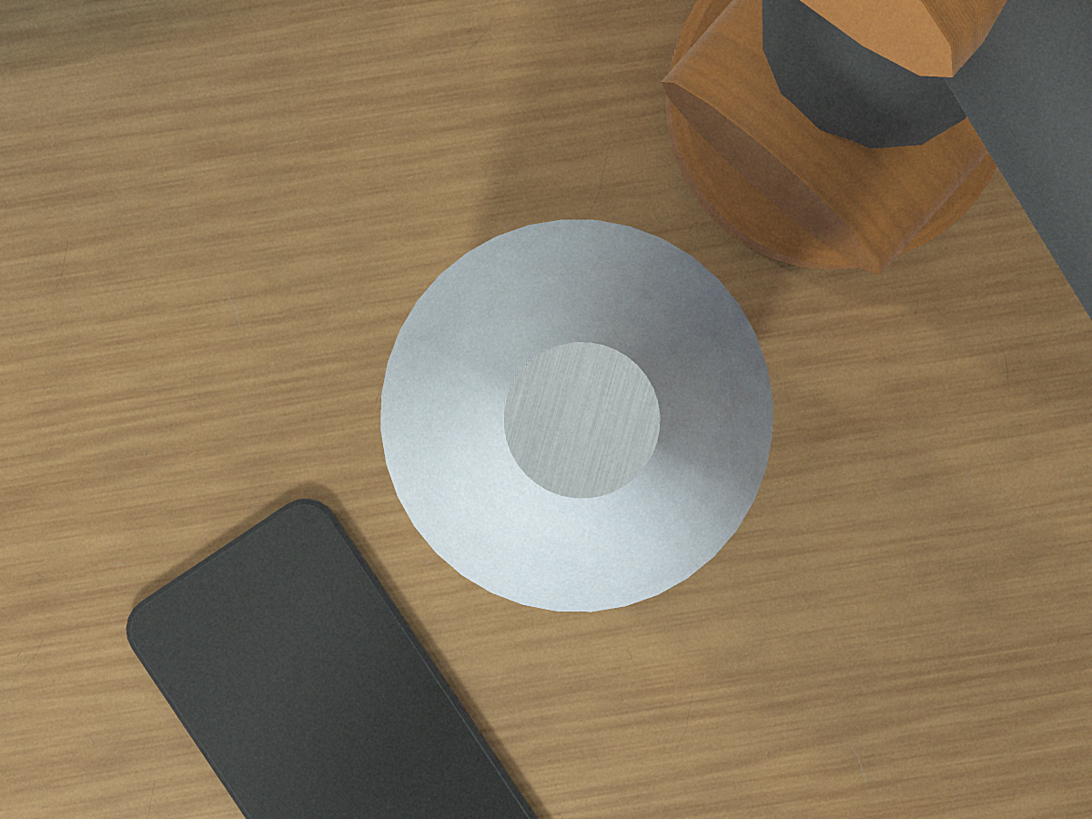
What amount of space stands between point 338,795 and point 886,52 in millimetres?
408

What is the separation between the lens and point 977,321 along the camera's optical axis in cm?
78.0

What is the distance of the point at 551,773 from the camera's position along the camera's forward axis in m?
0.781

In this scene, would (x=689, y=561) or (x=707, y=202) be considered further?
(x=707, y=202)

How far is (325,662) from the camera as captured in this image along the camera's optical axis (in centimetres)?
77.3

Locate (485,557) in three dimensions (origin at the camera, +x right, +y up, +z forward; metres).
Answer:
(-0.013, -0.032, 0.534)

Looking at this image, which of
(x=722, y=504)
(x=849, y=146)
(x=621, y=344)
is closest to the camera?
(x=621, y=344)

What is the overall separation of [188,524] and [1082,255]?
1.349ft

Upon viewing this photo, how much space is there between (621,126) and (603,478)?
1.073 feet

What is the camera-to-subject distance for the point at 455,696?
776 millimetres

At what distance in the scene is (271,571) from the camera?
77.2cm

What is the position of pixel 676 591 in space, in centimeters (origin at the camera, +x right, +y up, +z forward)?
(4.2, -5.8, 78.1)

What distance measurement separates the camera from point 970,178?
745 mm

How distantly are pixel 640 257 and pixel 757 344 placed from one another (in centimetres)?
3.5

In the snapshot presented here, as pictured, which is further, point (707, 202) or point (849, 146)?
point (707, 202)

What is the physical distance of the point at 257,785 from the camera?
773mm

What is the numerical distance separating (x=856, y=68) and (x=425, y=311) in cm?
11.1

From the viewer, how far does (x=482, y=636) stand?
781 mm

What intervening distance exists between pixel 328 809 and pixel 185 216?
194mm

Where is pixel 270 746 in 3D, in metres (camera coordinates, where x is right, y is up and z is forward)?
(-0.087, -0.106, 0.773)

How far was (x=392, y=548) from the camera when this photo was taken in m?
0.781

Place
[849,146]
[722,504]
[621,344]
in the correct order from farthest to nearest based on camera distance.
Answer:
1. [849,146]
2. [722,504]
3. [621,344]

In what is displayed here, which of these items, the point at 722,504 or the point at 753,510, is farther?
the point at 753,510
